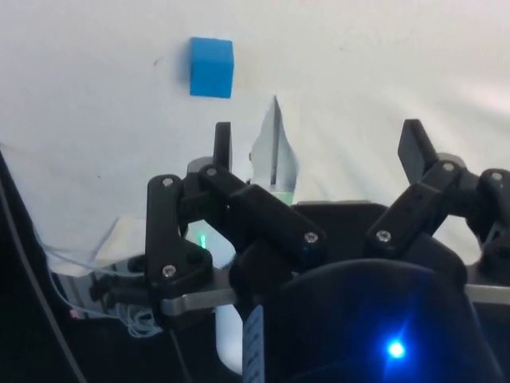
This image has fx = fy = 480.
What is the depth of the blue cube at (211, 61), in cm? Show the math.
Actual size ~ 6.7 cm
Endpoints: (211, 95), (212, 38)
Apparent size = sqrt((212 - 211)**2 + (95 - 38)**2) = 57 px
Distance from the camera = focal length * actual size / apparent size = 480 * 6.7 / 57 = 56.4 cm
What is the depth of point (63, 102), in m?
0.624
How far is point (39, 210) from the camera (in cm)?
75.5
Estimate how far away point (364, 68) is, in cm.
61.9
